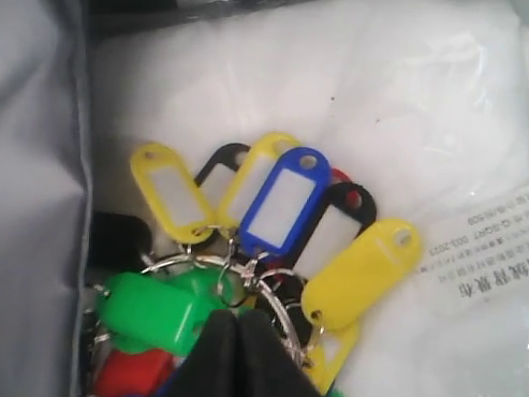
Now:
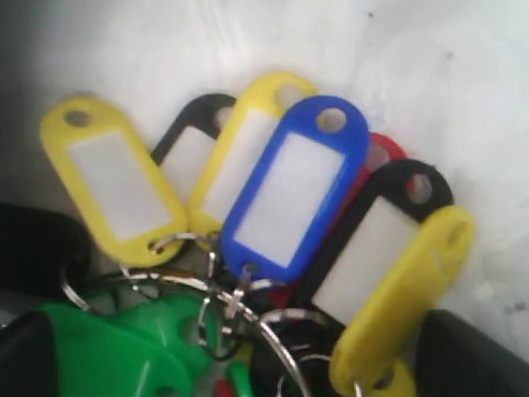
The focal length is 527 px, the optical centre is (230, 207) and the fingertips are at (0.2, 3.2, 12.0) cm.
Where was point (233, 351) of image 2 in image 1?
[242, 301]
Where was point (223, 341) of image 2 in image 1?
[236, 295]
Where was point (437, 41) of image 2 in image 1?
[370, 112]
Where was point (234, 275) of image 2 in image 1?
[247, 253]
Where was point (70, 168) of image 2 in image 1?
[148, 184]
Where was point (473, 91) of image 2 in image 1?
[391, 141]
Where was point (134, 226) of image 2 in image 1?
[184, 219]
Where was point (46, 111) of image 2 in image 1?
[128, 152]
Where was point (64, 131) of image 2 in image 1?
[145, 162]
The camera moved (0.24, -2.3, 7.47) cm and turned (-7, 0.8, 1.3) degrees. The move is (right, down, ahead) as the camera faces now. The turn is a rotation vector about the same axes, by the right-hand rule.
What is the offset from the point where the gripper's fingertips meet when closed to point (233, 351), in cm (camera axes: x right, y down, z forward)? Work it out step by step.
In image 1: (242, 301)
Lens distortion: small
Corrected for the turn = (242, 301) rotated by (7, -0.8, -1.3) degrees = (236, 235)
Disparity in y = 235 - 351 = -116 px
Pixels from centre = 235 - 207 = 28 px
Depth = (focal length × move down - pixels from centre × move ahead) / disparity = (527 × (-2.3) - 28 × 7.47) / (-116) = (-1212.1 - 209.16) / (-116) = -1421.26 / (-116) = 12.3 cm
Right of the camera = (x - centre x) × depth / focal length = (233 - 230) × 12.3 / 527 = 0.1 cm
Down from the camera = (y - centre y) × depth / focal length = (351 - 207) × 12.3 / 527 = 3.4 cm
From the fingertips = (right, down, depth) - fingertips = (0.1, 3.4, 12.3) - (0.2, 3.2, 12.0) = (-0.1, 0.2, 0.3) cm
Is that point where the fingertips would close? yes
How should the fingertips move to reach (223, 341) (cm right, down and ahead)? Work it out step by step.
In image 1: (236, 295)
Lens distortion: small
Corrected for the turn = (236, 295) rotated by (7, -0.8, -1.3) degrees = (230, 230)
Disparity in y = 230 - 341 = -111 px
Pixels from centre = 230 - 207 = 23 px
Depth = (focal length × move down - pixels from centre × move ahead) / disparity = (527 × (-2.3) - 23 × 7.47) / (-111) = (-1212.1 - 171.81) / (-111) = -1383.91 / (-111) = 12.5 cm
Right of the camera = (x - centre x) × depth / focal length = (223 - 230) × 12.5 / 527 = -0.2 cm
Down from the camera = (y - centre y) × depth / focal length = (341 - 207) × 12.5 / 527 = 3.2 cm
From the fingertips = (right, down, depth) - fingertips = (-0.2, 3.2, 12.5) - (0.2, 3.2, 12.0) = (-0.4, 0.0, 0.5) cm
Is that point where the fingertips would close? yes
